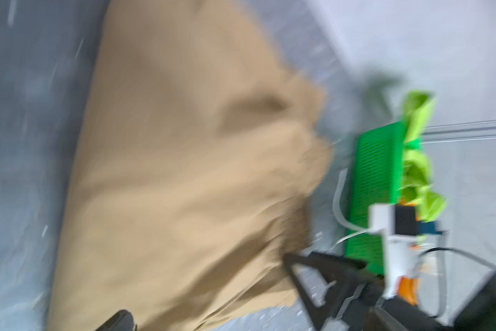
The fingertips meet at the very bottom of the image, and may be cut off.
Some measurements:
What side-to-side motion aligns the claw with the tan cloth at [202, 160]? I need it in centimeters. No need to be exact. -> Left: 4 centimeters
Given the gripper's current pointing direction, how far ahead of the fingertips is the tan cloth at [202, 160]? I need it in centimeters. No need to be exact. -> About 13 centimeters
